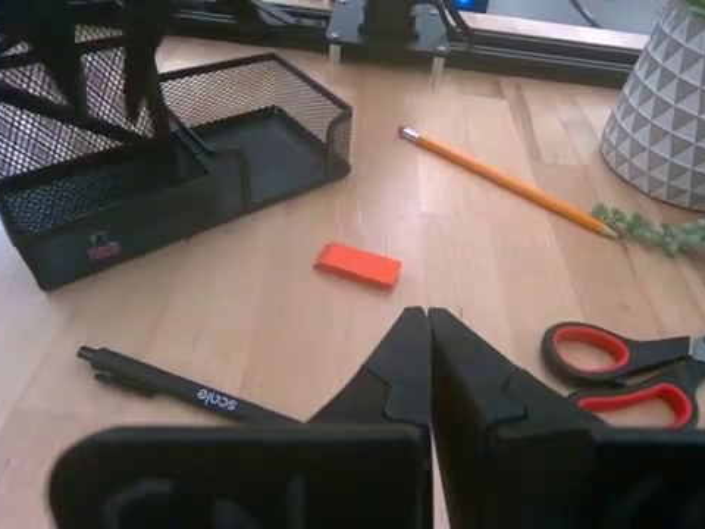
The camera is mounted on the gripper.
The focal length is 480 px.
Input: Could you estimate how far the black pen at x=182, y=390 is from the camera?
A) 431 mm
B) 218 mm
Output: B
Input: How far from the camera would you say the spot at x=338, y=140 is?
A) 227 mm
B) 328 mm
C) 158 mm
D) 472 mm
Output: B
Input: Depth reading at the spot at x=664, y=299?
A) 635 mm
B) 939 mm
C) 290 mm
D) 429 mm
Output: C
